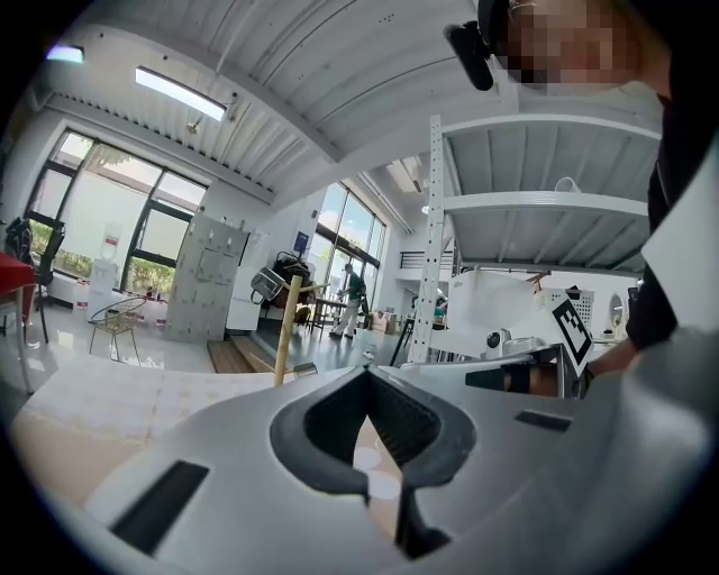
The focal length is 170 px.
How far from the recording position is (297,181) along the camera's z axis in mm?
2428

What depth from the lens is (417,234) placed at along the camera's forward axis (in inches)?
273.19

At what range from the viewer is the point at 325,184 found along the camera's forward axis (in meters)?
2.223

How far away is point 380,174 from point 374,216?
164.3 centimetres

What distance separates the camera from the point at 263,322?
2.899m

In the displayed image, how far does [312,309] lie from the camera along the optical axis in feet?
12.302

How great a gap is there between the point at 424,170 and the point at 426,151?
4088 mm

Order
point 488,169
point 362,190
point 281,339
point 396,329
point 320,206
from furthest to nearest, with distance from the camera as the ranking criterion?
1. point 396,329
2. point 362,190
3. point 320,206
4. point 488,169
5. point 281,339

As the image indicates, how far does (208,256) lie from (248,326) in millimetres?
1245

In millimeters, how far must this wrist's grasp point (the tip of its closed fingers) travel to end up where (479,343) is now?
382

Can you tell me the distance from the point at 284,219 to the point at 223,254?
1586mm

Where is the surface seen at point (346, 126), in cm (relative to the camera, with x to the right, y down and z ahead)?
(-18.1, -171.4, 146.2)

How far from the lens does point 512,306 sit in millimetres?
548

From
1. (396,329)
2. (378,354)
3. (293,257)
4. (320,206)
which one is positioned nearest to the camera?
(378,354)

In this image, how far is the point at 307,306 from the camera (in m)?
3.662

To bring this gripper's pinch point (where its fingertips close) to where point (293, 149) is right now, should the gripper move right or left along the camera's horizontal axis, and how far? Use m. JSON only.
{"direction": "left", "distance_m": 0.947}

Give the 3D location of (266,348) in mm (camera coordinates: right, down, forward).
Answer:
(-1311, 903, 2046)

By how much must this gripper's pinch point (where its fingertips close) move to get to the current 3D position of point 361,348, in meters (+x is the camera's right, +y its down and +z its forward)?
(-0.043, 1.150, 2.848)

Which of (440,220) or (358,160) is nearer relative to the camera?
(440,220)

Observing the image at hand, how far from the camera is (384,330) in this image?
5.490 m

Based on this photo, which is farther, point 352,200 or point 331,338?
point 352,200

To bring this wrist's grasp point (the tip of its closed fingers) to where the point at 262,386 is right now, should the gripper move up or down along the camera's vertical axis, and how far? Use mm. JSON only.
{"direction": "down", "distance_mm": 260}

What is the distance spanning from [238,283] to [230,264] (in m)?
0.318

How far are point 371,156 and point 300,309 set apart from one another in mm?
3075

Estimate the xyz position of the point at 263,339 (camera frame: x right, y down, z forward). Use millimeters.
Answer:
(-1459, 839, 2209)

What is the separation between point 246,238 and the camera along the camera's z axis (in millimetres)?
2371

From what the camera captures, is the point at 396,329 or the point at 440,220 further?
the point at 396,329
